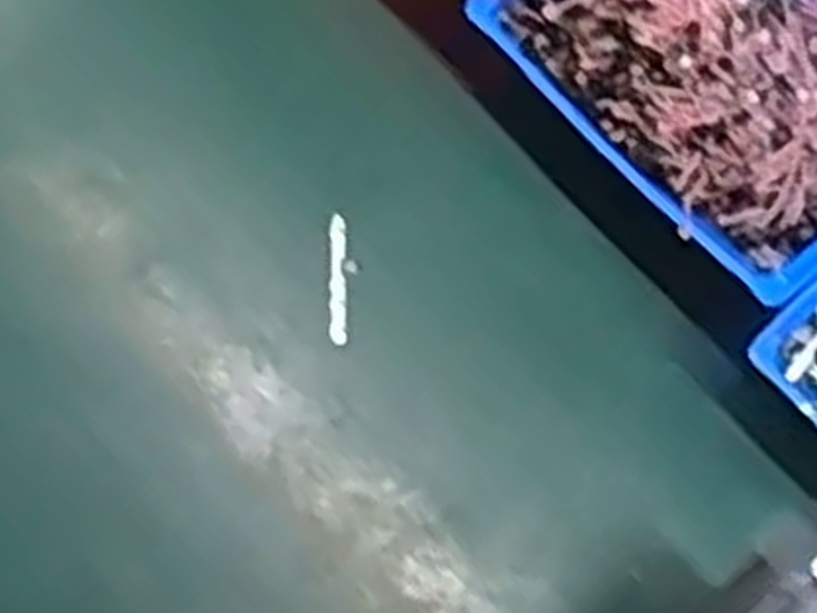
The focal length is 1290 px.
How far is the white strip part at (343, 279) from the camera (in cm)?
38.1
